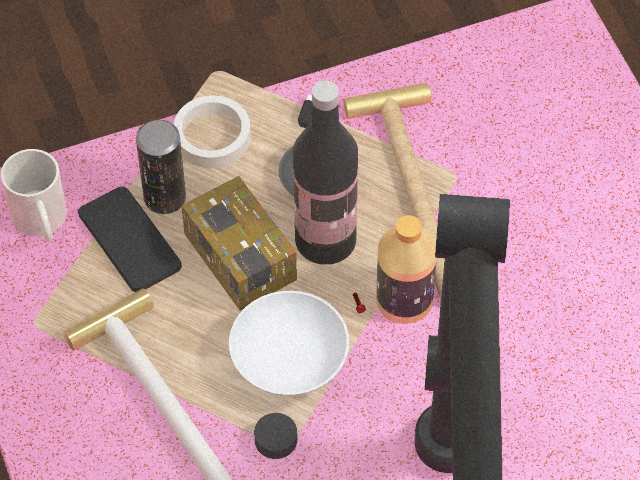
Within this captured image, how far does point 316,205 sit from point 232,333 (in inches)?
7.12

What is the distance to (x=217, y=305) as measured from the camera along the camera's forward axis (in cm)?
251.4

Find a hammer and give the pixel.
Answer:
(402, 148)

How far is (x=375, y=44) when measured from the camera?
149.59 inches

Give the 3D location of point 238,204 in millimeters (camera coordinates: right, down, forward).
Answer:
(-99, -43, 2516)

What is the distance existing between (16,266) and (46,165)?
0.425 ft

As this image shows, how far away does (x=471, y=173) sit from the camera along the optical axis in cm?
262.0

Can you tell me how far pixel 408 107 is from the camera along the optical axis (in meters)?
2.677

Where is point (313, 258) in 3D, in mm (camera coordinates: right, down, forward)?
(-8, 23, 2539)

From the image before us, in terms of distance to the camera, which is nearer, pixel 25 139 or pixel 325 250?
pixel 325 250

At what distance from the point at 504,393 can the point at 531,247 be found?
0.688ft

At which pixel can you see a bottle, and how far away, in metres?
[325,182], 2.398 metres

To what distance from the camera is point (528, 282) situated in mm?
2531

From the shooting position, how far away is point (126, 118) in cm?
370.9

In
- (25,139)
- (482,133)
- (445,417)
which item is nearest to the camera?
(445,417)

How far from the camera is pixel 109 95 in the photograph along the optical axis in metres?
3.738

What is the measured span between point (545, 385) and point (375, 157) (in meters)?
0.385

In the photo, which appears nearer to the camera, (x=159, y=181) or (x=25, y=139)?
(x=159, y=181)

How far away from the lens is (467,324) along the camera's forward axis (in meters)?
1.911
